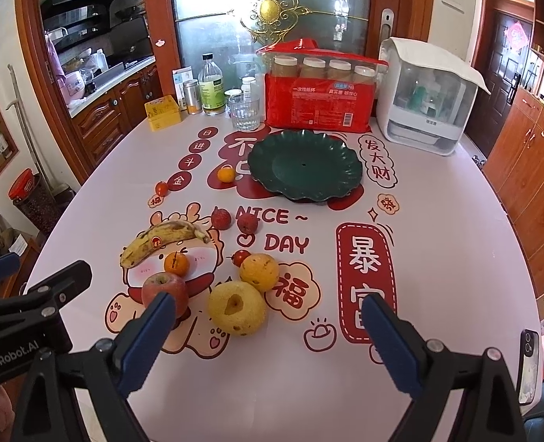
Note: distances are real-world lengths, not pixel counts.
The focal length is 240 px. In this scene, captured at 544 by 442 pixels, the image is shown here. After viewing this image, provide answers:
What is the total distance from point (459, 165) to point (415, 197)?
29.5 cm

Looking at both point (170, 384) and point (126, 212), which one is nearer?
point (170, 384)

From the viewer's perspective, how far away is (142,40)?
4.614 ft

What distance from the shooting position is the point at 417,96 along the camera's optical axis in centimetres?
48.4

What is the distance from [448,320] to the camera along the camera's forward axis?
28.8 centimetres

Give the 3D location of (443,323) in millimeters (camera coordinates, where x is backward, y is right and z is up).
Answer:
(-285, 272, -160)

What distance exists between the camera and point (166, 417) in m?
0.212

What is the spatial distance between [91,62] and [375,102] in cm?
174.8

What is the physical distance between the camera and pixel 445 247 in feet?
1.232

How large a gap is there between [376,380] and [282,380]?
0.127m

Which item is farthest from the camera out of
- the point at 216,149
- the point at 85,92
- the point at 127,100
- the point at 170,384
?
the point at 127,100

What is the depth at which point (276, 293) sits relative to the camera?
0.331 meters

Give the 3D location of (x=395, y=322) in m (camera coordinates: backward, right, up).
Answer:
(-0.083, 0.051, -0.041)

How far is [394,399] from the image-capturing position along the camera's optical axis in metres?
0.224

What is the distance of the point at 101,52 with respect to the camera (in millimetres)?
1048

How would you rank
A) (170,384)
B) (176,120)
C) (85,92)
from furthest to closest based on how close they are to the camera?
(85,92), (176,120), (170,384)

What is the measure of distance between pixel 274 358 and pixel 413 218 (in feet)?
1.185

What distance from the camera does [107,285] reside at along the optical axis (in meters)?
0.329

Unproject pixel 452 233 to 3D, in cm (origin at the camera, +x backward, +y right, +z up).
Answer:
(-39.6, 37.3, -2.2)

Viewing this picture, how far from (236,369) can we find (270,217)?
0.254 metres

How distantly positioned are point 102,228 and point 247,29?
677mm

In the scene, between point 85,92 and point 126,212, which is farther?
point 85,92

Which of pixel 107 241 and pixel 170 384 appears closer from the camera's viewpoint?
pixel 170 384
